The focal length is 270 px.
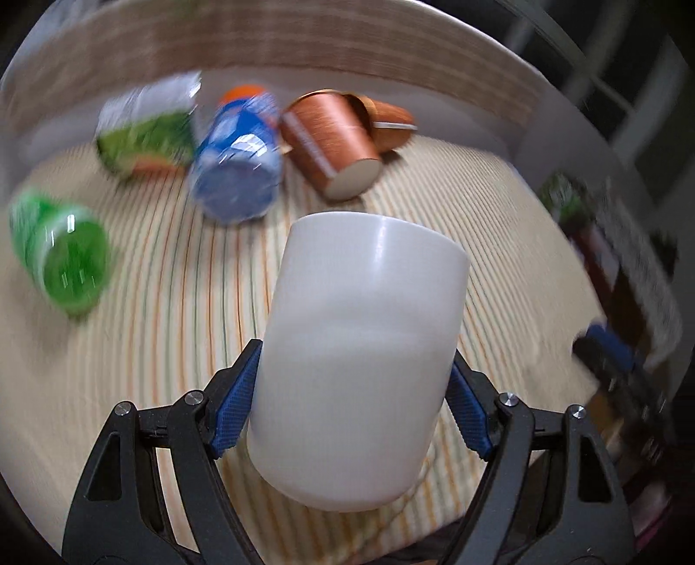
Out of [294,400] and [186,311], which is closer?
[294,400]

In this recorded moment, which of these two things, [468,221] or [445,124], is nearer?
[468,221]

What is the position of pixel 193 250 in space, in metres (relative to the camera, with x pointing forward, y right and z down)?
(0.167, -0.110, -0.018)

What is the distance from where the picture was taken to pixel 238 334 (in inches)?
5.81

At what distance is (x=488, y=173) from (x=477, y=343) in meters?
0.286

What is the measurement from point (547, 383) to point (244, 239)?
288 millimetres

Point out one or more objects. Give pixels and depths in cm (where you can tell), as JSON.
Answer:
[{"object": "plain white cup", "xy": [361, 300], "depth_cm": 6.5}, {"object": "green bottle", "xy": [61, 257]}]

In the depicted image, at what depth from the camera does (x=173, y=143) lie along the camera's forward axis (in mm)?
163

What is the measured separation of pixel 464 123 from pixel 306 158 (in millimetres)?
351

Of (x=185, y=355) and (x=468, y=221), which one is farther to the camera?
(x=468, y=221)

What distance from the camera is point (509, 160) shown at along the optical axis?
0.497 meters

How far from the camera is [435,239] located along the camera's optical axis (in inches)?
2.83

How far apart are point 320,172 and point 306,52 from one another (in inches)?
7.92

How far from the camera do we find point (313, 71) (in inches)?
10.59

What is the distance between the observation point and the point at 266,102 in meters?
0.192

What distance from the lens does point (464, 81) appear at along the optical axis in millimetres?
310

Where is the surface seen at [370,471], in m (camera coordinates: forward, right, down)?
(0.061, 0.006, 0.056)

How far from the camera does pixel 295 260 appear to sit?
0.075 m
